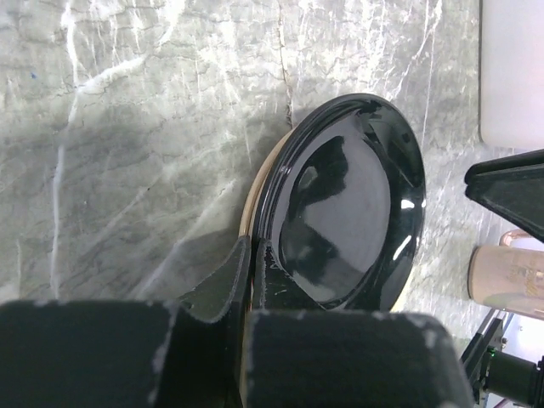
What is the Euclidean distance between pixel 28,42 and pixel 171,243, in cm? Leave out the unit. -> 8.9
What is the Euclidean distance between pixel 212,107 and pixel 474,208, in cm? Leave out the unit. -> 42.5
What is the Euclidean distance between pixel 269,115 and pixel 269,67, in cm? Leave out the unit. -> 2.5
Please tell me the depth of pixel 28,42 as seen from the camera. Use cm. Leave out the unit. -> 10.9
